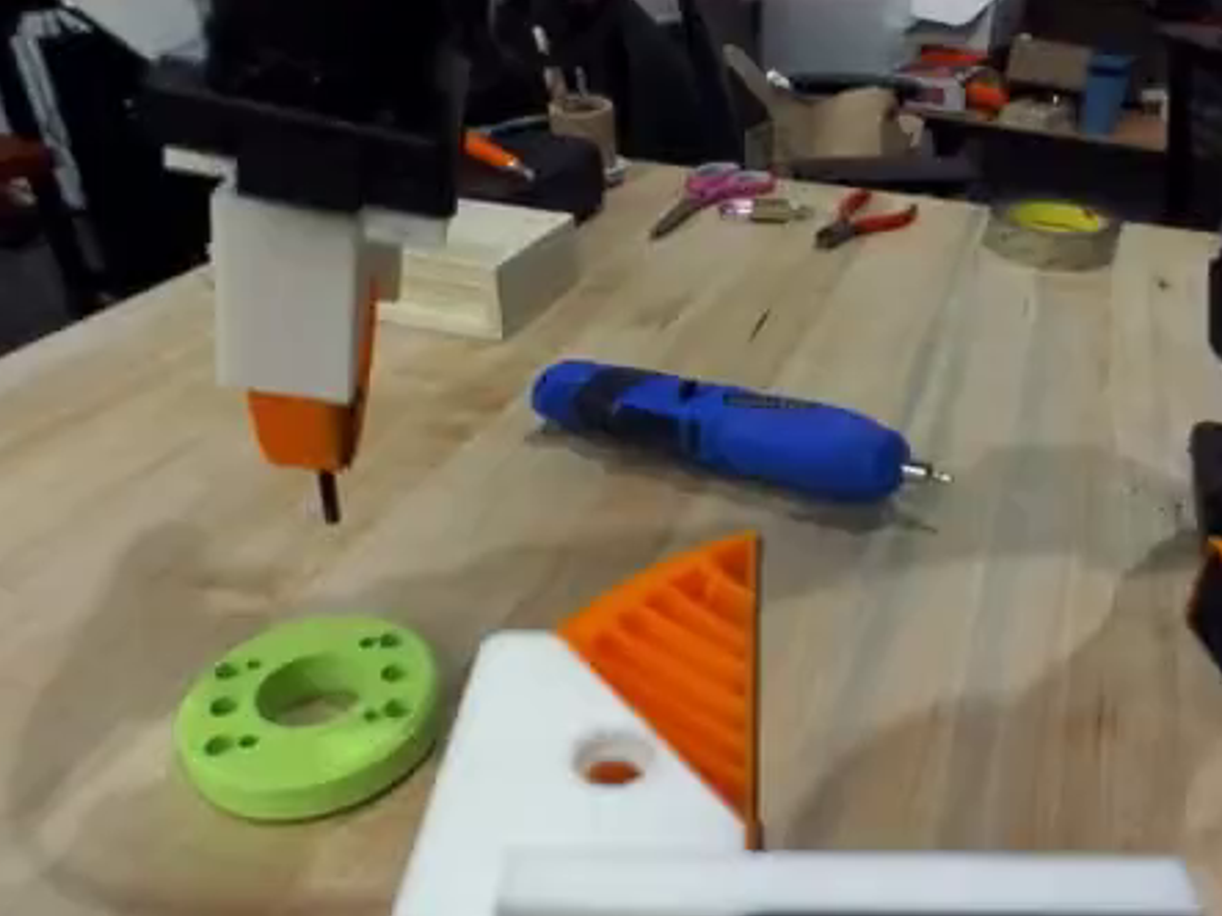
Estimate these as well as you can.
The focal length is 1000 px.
> Could you tell me the width of the screwdriver? Tell me briefly.
Around 4.6 centimeters, I'd say.
> Estimate depth: the screwdriver. Answer in a sentence.
It's about 50.1 centimeters away.
> Work out how long the screwdriver is. Tell me briefly.
Approximately 22.3 centimeters.
